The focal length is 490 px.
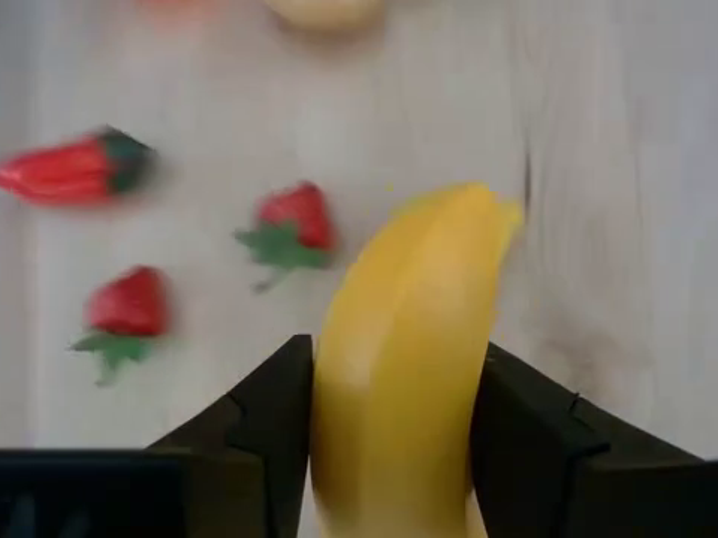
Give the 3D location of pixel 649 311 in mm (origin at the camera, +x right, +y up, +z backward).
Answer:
(120, -18, -207)

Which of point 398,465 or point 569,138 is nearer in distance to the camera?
point 398,465

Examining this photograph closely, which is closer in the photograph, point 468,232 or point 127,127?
point 468,232

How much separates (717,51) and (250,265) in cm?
22.1

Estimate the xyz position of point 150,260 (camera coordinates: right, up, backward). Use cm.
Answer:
(-10.0, 0.4, -22.5)

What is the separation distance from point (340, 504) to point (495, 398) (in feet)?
0.10

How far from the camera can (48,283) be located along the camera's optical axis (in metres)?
0.23

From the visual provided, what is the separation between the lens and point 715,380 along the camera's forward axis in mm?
203

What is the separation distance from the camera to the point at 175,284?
22.3 centimetres

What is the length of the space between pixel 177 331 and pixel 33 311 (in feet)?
0.25

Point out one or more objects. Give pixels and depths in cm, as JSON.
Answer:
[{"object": "yellow banana", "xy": [409, 359], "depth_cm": 7.6}]

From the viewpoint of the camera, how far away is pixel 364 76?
22.6 cm

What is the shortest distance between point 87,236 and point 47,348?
58 millimetres

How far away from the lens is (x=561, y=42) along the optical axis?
8.68 inches

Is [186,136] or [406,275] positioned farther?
[186,136]

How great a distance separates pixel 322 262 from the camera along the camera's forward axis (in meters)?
0.22

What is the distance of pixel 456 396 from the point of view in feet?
0.27

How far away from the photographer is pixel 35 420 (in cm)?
22.2
